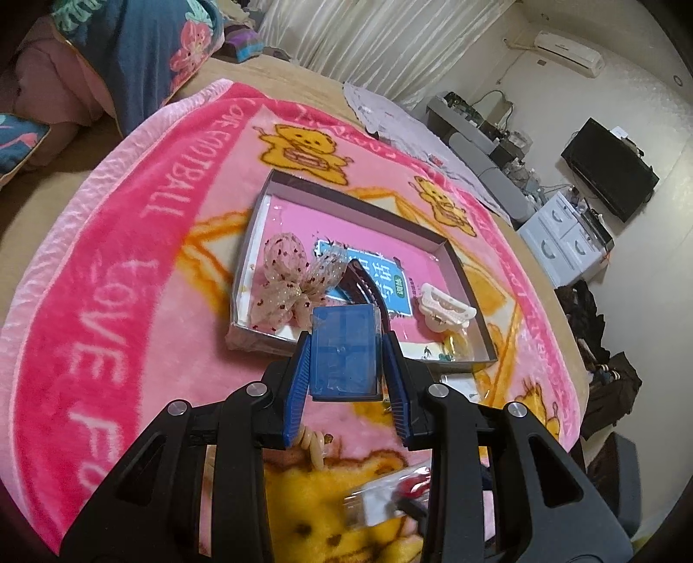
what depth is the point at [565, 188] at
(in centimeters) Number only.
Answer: 148.5
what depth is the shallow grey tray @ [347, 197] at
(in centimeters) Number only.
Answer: 35.6
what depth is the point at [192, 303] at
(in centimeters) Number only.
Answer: 19.7
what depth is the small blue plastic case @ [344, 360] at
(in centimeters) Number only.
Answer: 11.1
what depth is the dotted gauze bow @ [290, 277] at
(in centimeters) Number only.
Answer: 23.1
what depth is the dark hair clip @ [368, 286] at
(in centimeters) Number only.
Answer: 26.9
